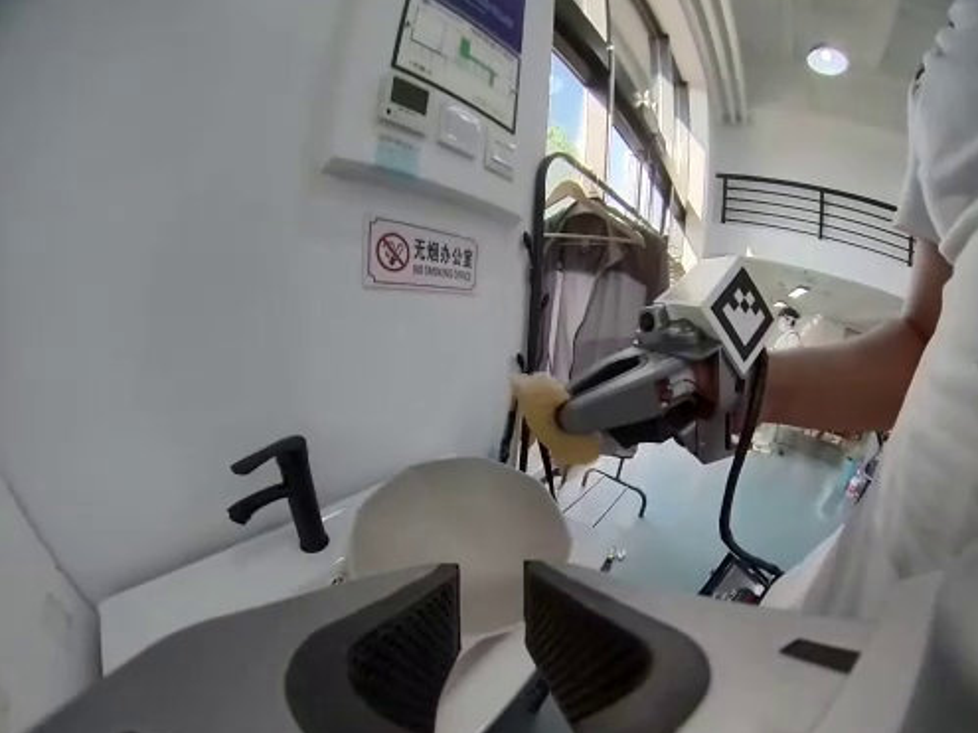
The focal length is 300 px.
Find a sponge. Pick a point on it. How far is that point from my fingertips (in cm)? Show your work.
Where the fingertips would meet: at (512, 548), depth ≈ 11.0 cm
Sponge: at (538, 396), depth ≈ 21.9 cm
Forward = object depth − fingertip depth = 21.9 − 11.0 = 10.9 cm
Right of the fingertips ≈ 2.6 cm
Down from the fingertips ≈ -6.5 cm
Straight-line distance = √(forward² + right² + down²) = √(10.9² + 2.6² + (-6.5)²) = 13.0 cm
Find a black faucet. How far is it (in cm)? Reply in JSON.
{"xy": [287, 451], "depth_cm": 33.5}
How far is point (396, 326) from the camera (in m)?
0.513
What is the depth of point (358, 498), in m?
0.515
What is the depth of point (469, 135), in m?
0.430
